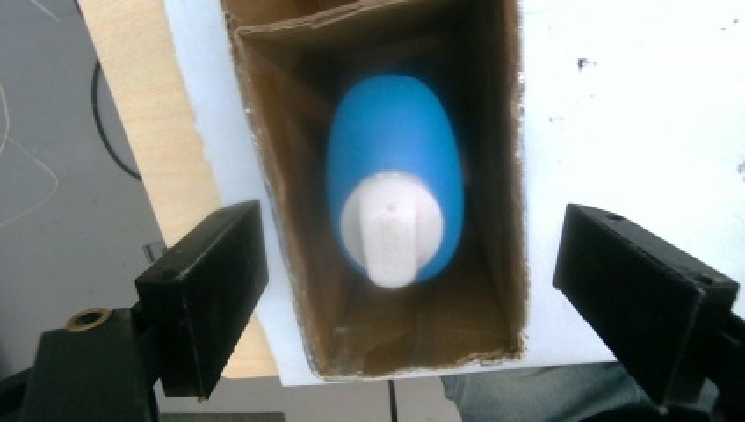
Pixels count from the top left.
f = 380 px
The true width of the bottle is 50 millimetres.
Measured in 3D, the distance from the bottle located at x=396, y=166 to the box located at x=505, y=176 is 51 millimetres.
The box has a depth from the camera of 152 millimetres.
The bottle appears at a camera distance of 128 millimetres.
